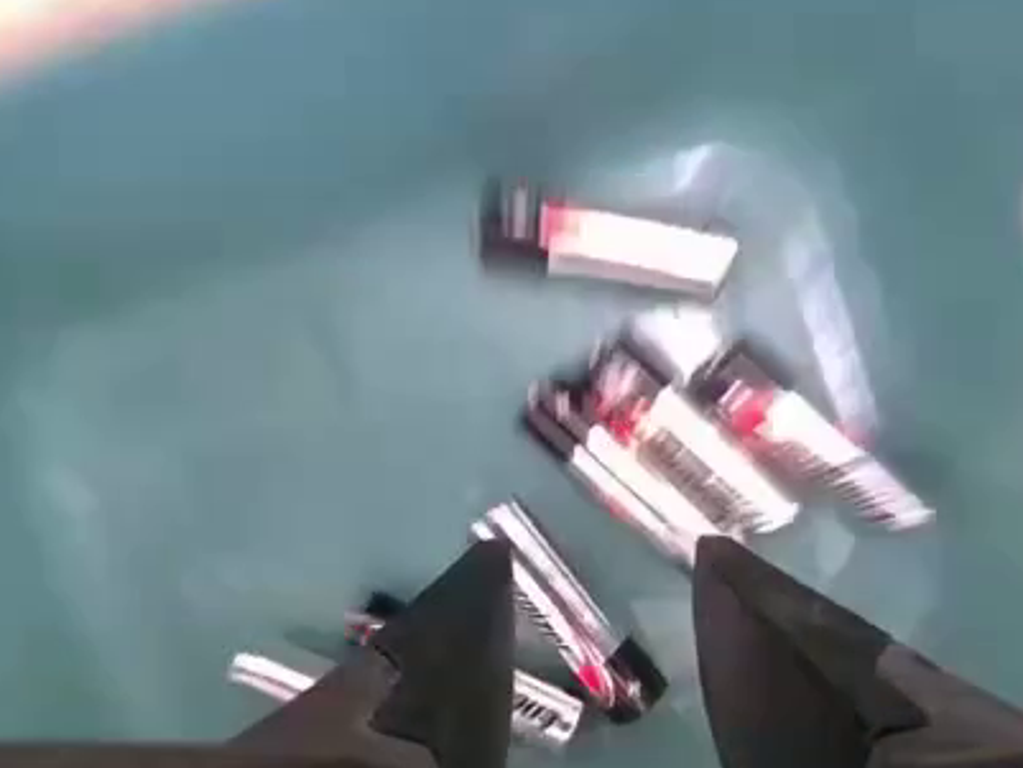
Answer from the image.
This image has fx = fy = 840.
longest dimension the black-and-silver battery at (562, 238)
[a] 2 centimetres
[b] 5 centimetres
[c] 22 centimetres
[d] 11 centimetres
=> b
What's the range from the camera to the black-and-silver battery at (562, 238)?
[a] 74 centimetres
[b] 156 centimetres
[c] 16 centimetres
[d] 35 centimetres
=> c
